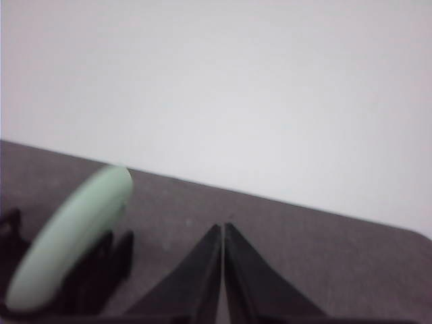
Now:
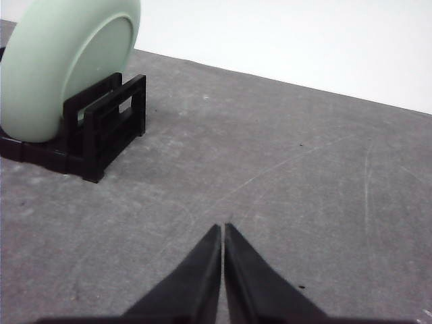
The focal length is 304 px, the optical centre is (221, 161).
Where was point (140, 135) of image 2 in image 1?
[126, 279]
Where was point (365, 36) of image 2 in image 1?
[327, 162]
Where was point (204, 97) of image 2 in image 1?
[187, 223]
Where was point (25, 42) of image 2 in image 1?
[38, 255]
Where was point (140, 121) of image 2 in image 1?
[127, 267]
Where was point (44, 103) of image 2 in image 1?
[47, 288]
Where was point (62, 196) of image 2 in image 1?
out of view
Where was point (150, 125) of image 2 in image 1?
[136, 265]
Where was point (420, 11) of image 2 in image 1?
[371, 144]
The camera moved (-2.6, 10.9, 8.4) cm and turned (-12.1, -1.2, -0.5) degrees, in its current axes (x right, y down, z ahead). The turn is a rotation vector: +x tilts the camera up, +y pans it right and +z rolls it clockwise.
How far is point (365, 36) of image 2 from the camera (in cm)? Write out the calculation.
Match in image 1: (327, 162)
Lens distortion: small
Corrected for the turn = (327, 162) rotated by (12.1, 1.2, 0.5) degrees = (337, 98)
Parallax in y = 98 − 36 = 62 px
Pixels from centre = 98 − 161 = -63 px
Depth = (focal length × move down − pixels from centre × move ahead) / parallax = (304 × 10.9 − (-63) × 8.4) / 62 = (3313.6 − (-529.2)) / 62 = 3842.8 / 62 = 62.0 cm
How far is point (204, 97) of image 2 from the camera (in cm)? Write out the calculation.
Match in image 1: (187, 223)
Lens distortion: small
Corrected for the turn = (187, 223) rotated by (12.1, 1.2, 0.5) degrees = (194, 158)
Parallax in y = 158 − 97 = 61 px
Pixels from centre = 158 − 161 = -3 px
Depth = (focal length × move down − pixels from centre × move ahead) / parallax = (304 × 10.9 − (-3) × 8.4) / 61 = (3313.6 − (-25.2)) / 61 = 3338.8 / 61 = 54.7 cm
